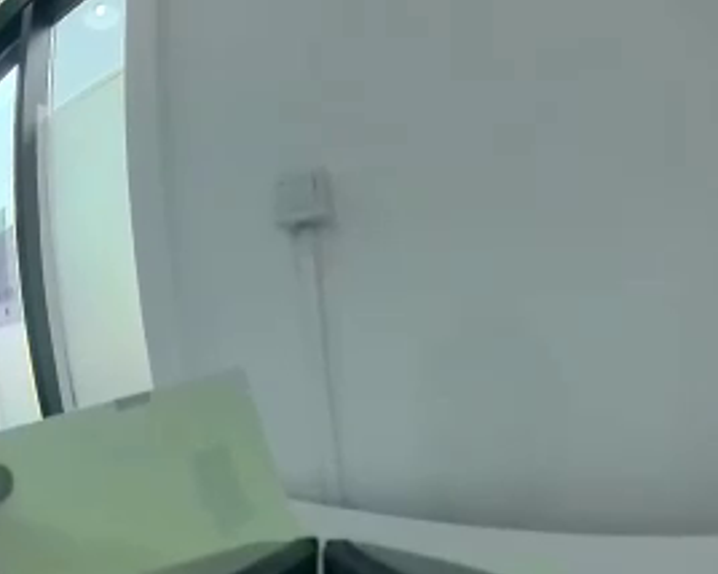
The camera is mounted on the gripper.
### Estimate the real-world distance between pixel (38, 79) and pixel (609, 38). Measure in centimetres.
They're about 195.1 cm apart.

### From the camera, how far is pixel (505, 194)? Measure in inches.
21.2 in or so.

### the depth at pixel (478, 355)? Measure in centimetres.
Roughly 54.9 cm from the viewpoint.

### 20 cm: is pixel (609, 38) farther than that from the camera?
yes

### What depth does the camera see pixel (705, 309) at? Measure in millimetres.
Depth: 444 mm.

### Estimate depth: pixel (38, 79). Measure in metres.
That's 1.335 m.

